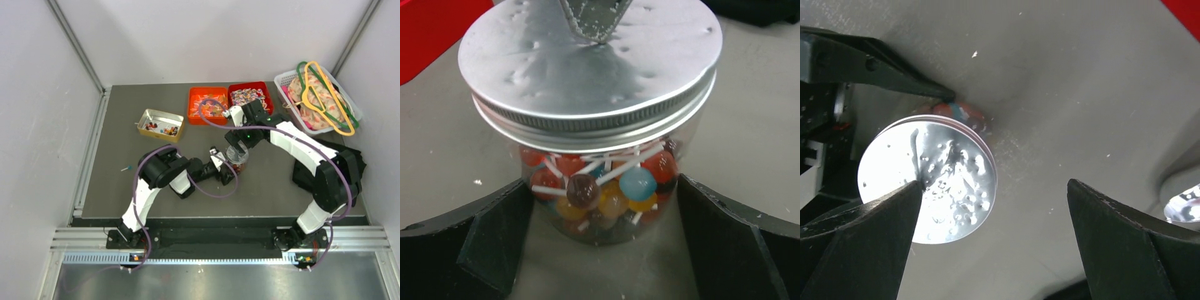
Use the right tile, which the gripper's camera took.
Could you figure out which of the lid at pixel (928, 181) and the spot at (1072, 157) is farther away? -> That's the spot at (1072, 157).
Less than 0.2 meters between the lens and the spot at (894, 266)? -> yes
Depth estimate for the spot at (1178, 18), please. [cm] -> Depth: 21.7 centimeters.
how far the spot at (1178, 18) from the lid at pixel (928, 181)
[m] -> Roughly 0.254 meters.
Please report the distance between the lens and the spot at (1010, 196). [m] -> The depth is 0.267 meters.
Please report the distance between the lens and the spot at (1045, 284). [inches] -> About 12.3 inches from the camera.
